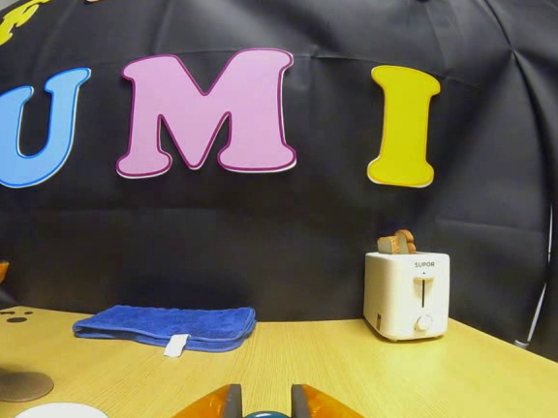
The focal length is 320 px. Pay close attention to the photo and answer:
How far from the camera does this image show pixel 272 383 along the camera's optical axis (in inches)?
13.24

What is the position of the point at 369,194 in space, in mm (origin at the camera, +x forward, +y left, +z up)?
(647, -193, 40)

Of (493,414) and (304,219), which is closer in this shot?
(493,414)

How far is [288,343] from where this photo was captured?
0.51 metres

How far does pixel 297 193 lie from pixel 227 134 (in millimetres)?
199

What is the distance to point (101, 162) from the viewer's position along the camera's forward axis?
60.3cm

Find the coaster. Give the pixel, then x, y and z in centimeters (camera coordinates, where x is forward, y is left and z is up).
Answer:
(20, 385), at (23.0, 33.6, -24.1)

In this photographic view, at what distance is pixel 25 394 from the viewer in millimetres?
211

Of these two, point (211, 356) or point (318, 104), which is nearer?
point (211, 356)

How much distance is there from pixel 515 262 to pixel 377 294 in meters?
0.39

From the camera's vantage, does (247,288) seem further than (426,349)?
Yes

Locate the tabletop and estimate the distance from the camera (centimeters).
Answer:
(496,400), 21.3 centimeters

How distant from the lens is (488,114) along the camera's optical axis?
22.93 inches

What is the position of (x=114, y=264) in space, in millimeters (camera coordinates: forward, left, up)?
(630, 375, -134)

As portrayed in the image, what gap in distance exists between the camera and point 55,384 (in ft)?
0.87

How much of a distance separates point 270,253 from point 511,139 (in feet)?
2.15

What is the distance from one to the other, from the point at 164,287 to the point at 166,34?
0.68 meters

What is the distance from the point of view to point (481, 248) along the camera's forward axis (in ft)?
1.92

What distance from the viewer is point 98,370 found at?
340mm
